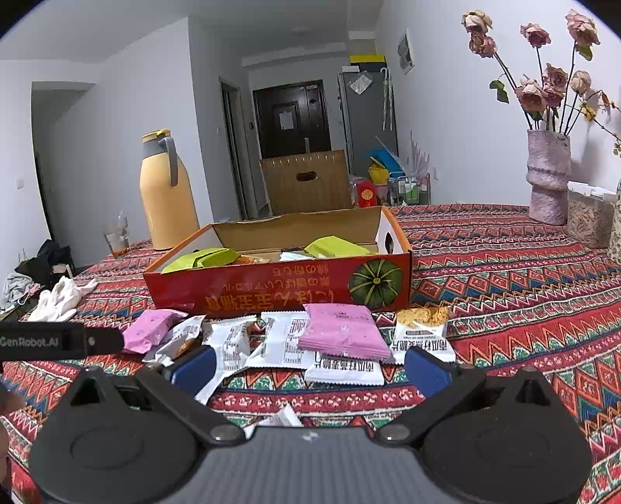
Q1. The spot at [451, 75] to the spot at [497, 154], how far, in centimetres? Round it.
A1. Roughly 62 centimetres.

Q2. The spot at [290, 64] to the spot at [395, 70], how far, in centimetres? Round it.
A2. Roughly 246 centimetres.

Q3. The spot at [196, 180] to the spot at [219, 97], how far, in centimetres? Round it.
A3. Roughly 124 centimetres.

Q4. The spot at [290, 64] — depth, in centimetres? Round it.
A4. Roughly 374 centimetres.

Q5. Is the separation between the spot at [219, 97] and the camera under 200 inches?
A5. Yes.

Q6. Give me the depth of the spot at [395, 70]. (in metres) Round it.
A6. Roughly 2.17 metres.

